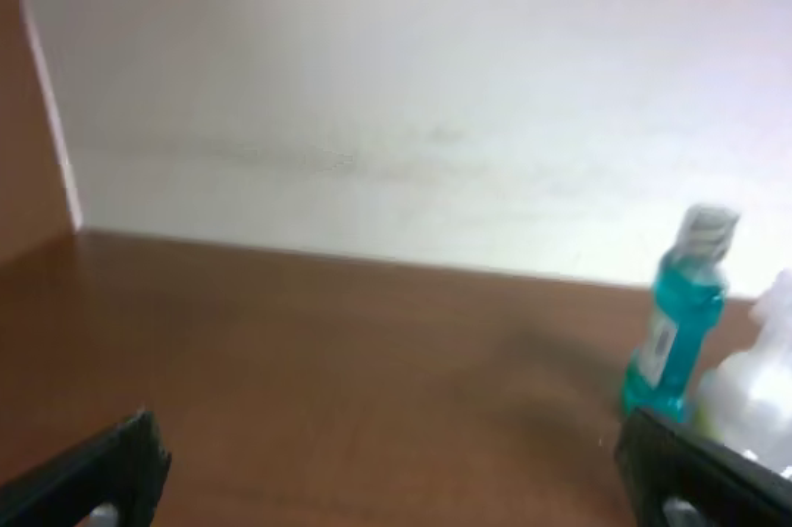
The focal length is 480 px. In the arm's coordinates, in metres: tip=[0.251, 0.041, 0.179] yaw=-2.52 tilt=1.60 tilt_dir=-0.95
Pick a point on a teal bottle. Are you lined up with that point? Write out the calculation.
Teal bottle: pixel (675, 331)
Where the gripper would land, going straight down: below the image
Error right in the image: about 0.210 m
Error up in the image: about 0.223 m
Image right, in the arm's axes = (cos(yaw), sin(yaw)) = (cos(-2.52), sin(-2.52)) = (-0.813, -0.582)
Image up, in the arm's axes = (-sin(yaw), cos(yaw)) = (0.582, -0.813)
Move = error right * image right + error up * image up = 0.210 * (-0.813, -0.582) + 0.223 * (0.582, -0.813) = (-0.041, -0.304) m
Goal = tip + move = (0.251, 0.041) + (-0.041, -0.304) = (0.210, -0.263) m
Distance to move = sqrt((-0.041)^2 + (-0.304)^2) = 0.307 m
Lined up (within 0.02 m)? 0.307 >= 0.02, so no
